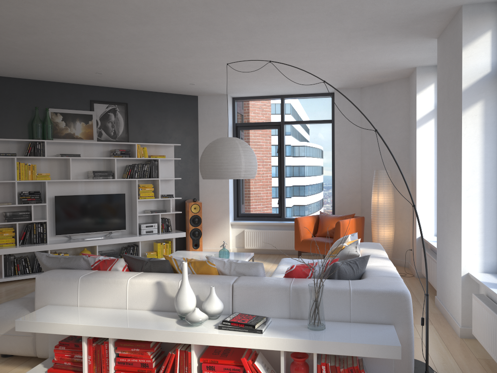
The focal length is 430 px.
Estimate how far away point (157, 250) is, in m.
7.469
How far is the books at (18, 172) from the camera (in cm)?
636.2
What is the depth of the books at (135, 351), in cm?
305.1
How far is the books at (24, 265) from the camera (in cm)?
635.5
